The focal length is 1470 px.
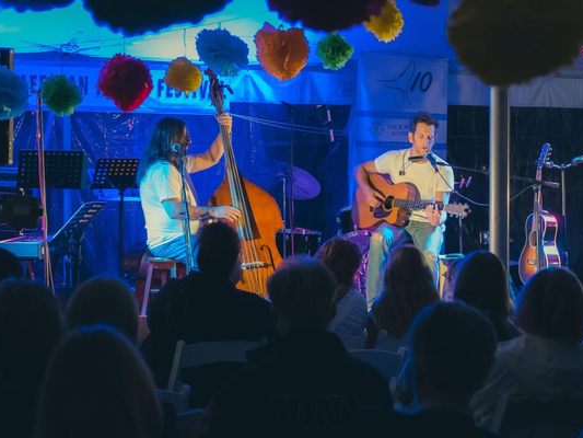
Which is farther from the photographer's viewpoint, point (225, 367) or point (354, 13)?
point (225, 367)

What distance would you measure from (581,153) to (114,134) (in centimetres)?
629

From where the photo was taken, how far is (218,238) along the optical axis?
6.59 meters

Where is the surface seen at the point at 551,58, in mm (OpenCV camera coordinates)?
(797, -490, 4483)

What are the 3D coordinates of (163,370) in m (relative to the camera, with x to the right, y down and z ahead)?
(-0.56, 0.66, 6.40)

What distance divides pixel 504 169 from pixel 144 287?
4354mm

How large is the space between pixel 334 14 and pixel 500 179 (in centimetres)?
516

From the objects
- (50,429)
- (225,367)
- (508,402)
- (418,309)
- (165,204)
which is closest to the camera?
(50,429)

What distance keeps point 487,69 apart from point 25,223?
7.00m

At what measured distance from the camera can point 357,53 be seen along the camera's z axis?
16.7m

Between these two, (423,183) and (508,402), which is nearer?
(508,402)

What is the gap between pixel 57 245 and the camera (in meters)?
13.8

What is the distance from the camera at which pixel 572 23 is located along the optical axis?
450 cm

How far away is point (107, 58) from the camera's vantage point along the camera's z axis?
53.2ft

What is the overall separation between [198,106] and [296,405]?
12796 mm

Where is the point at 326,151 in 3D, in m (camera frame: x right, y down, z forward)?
(0.42, -0.81, 17.67)

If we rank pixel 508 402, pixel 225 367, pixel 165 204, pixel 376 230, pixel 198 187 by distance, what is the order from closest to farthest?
1. pixel 508 402
2. pixel 225 367
3. pixel 165 204
4. pixel 376 230
5. pixel 198 187

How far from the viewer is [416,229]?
46.7 ft

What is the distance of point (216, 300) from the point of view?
247 inches

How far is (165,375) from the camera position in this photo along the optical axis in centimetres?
639

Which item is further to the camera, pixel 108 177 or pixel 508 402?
pixel 108 177

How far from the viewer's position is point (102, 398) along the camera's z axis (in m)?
2.63

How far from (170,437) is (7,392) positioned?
1.42ft
